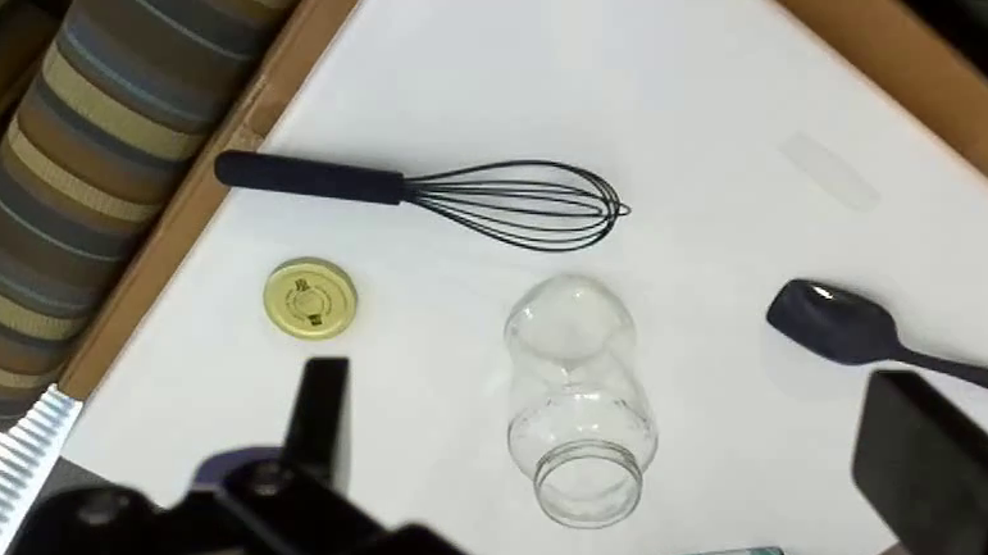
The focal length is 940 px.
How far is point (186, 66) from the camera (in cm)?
63.8
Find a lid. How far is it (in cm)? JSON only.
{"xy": [310, 299], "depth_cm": 67.1}
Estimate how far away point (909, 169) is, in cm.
60.3
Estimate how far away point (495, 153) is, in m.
0.611
